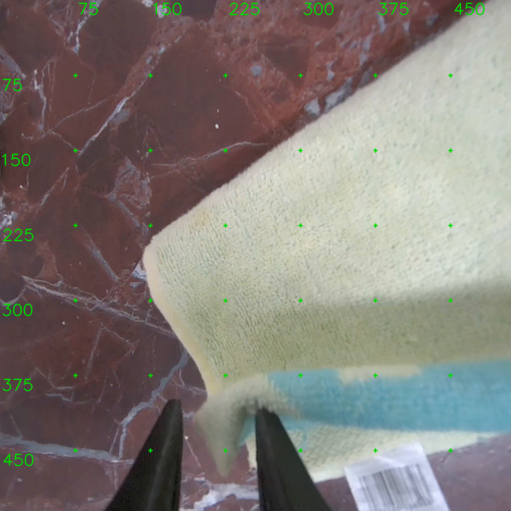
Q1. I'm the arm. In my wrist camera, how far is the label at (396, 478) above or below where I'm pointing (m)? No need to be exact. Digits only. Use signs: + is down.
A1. +0.04

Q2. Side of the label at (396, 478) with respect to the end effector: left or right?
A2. right

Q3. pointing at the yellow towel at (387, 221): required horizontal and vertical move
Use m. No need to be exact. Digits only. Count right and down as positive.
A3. +0.06, -0.05

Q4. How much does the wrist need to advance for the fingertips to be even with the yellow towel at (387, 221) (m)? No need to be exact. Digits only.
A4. 0.04

